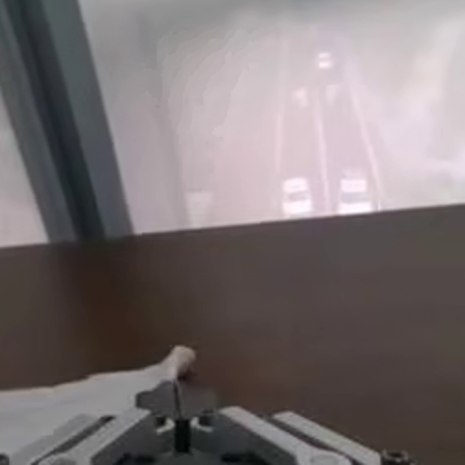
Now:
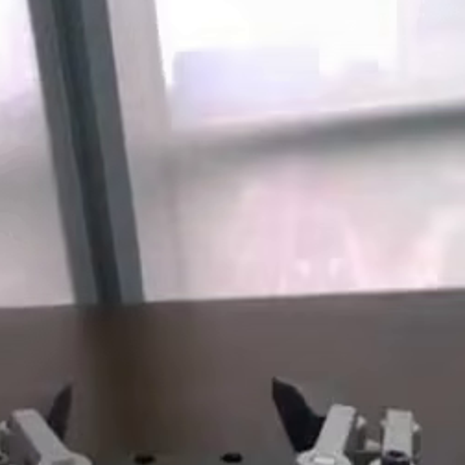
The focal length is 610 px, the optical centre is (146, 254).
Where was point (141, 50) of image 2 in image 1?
out of view
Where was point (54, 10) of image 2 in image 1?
out of view
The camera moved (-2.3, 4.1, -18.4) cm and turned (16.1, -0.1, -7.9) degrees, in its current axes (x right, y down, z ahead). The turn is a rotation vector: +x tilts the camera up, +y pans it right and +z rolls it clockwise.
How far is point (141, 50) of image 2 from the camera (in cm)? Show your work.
Match in image 1: out of view, so can't triangulate
Estimated depth ≈ 79.2 cm
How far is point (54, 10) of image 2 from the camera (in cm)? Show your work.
Match in image 1: out of view, so can't triangulate
Estimated depth ≈ 79.9 cm
